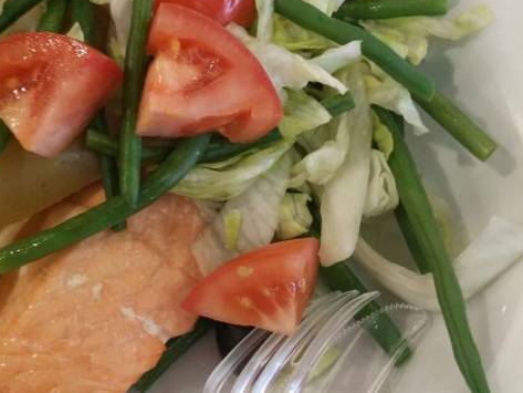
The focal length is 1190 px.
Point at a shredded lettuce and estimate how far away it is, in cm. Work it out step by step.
Pixel: (348, 181)
Edge pixels: (335, 262), (357, 65)
Size in pixels = √((357 - 335)² + (262 - 65)²) = 198 px
Physical size ≈ 6.2 cm
Distance from the camera = focal length × physical size / size in pixels = 1190 × 6.2 / 198 = 37.3 cm
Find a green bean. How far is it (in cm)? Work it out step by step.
Pixel: (213, 146)
Edge pixels: (90, 148), (353, 106)
Size in pixels = √((353 - 90)² + (148 - 106)²) = 266 px
Physical size ≈ 7.9 cm
Distance from the camera = focal length × physical size / size in pixels = 1190 × 7.9 / 266 = 35.3 cm
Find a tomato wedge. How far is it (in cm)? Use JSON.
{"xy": [43, 86], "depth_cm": 34.1}
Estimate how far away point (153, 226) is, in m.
0.369
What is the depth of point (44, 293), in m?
0.358
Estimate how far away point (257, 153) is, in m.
0.362
